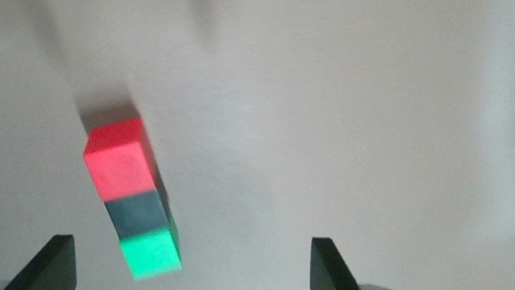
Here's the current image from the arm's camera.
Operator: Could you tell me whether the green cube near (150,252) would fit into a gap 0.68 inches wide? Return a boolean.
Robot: False
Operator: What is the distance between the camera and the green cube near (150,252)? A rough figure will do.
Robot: About 25 centimeters.
